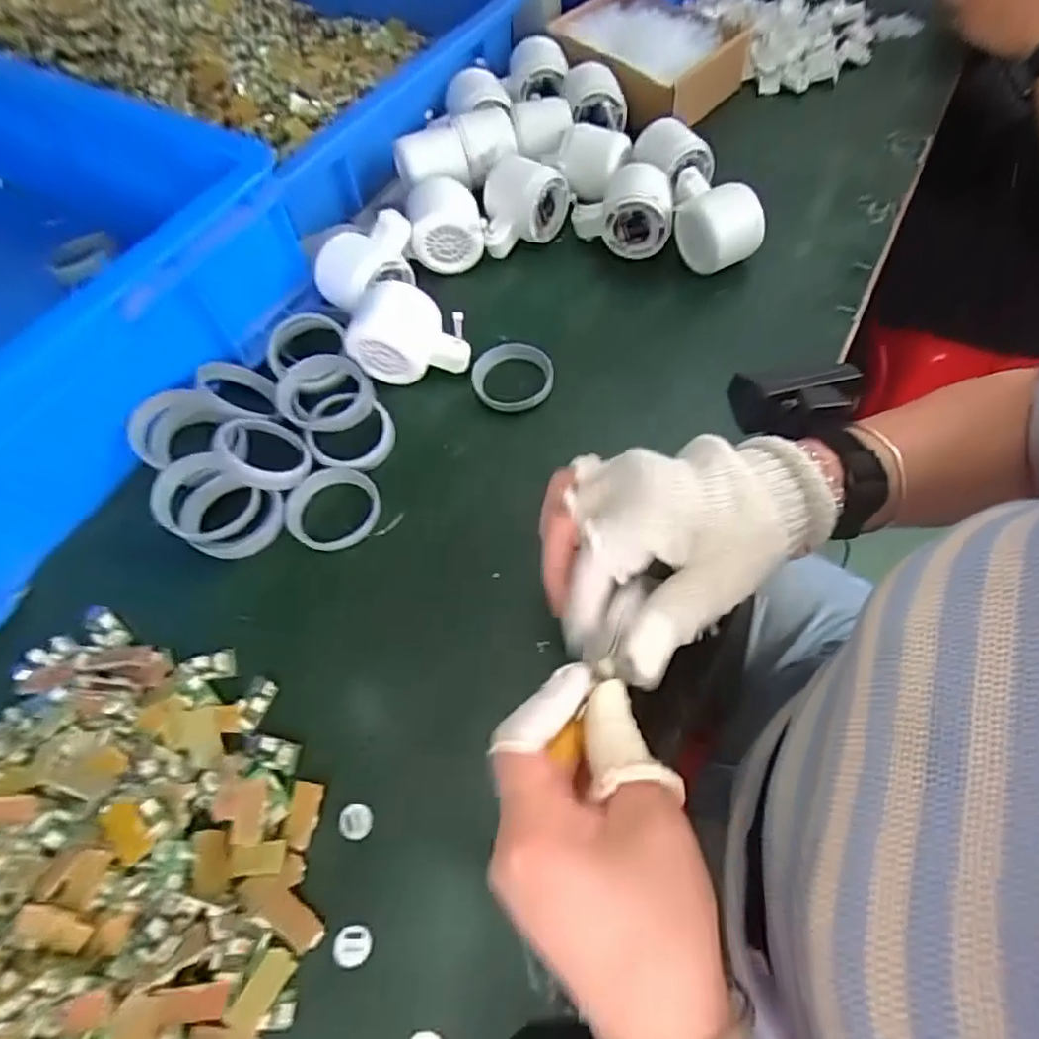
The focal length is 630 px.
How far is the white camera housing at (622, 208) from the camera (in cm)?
52.4
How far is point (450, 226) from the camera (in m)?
0.487
